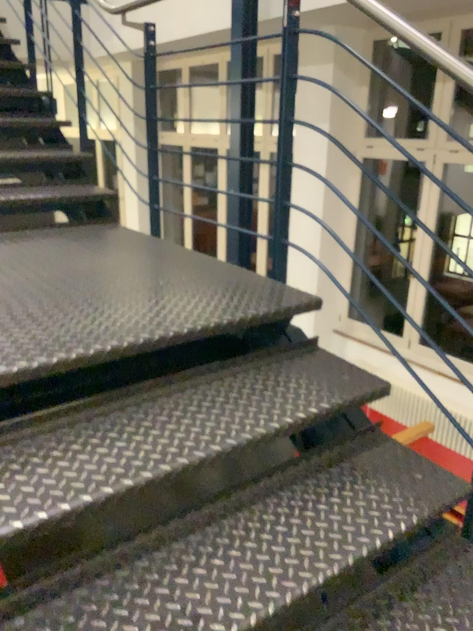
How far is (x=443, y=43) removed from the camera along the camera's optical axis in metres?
4.27

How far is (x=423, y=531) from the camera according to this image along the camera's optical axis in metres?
1.47

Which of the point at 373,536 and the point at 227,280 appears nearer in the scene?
the point at 373,536

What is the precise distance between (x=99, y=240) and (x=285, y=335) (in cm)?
116

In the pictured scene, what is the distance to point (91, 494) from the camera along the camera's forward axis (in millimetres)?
1090

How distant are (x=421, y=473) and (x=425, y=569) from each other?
232 millimetres

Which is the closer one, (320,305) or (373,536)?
(373,536)

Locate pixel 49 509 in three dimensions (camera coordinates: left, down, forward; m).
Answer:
(0.36, 0.37, 1.04)

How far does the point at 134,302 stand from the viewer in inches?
65.1

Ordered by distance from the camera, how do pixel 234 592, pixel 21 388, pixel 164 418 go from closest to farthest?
pixel 234 592 < pixel 164 418 < pixel 21 388

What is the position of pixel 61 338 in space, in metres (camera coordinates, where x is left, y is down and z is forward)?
(0.45, 0.06, 1.38)

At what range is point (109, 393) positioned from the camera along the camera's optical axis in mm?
1531

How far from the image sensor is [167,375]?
1.64 metres

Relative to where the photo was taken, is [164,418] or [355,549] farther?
[164,418]

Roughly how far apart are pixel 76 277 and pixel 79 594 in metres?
1.13

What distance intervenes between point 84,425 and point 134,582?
39 centimetres

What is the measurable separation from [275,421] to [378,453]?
368 mm

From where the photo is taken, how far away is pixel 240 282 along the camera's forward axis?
1.87 meters

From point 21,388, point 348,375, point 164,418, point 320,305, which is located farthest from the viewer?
point 320,305

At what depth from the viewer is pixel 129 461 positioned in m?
1.17

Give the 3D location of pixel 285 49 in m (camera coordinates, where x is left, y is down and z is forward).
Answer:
(-0.16, -0.89, 1.79)

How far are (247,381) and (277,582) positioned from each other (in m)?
0.61

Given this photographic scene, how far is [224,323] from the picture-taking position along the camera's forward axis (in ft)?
5.12
